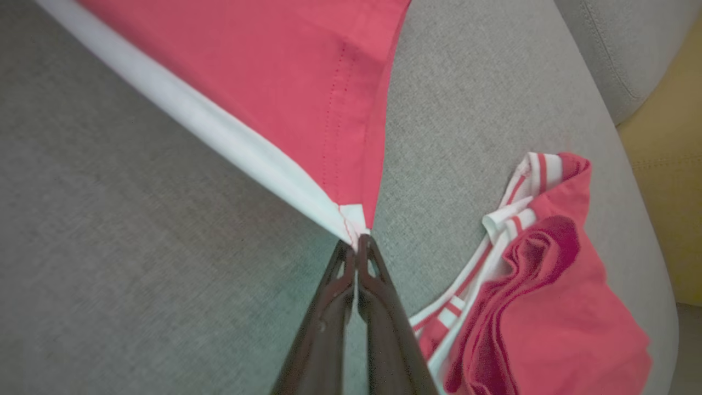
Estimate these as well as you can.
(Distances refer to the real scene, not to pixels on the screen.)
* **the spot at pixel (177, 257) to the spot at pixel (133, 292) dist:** 2.2 cm.
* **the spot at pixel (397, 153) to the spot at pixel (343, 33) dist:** 6.6 cm.
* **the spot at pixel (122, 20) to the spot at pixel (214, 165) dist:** 6.5 cm.
